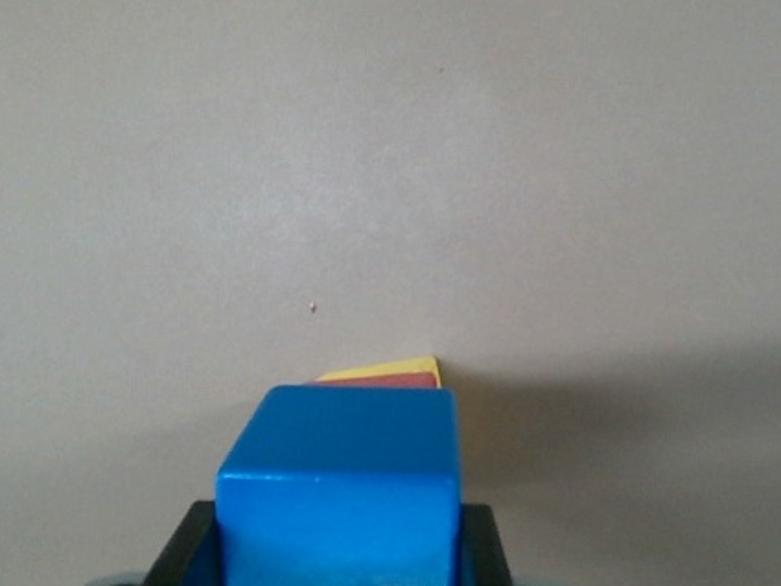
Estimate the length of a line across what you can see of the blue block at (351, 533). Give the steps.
Real span: about 4.8 cm
Opposite edges: (222, 530), (456, 537)
Apparent span = sqrt((456 - 222)^2 + (537 - 530)^2) = 234 px
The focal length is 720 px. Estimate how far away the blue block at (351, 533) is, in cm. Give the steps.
Depth = focal length * real span / apparent span = 720 * 4.8 / 234 = 14.8 cm
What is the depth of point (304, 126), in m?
0.308
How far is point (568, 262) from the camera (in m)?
0.295
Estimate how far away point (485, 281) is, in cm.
30.0
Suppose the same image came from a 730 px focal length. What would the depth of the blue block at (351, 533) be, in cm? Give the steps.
Depth = focal length * real span / apparent span = 730 * 4.8 / 234 = 15.0 cm
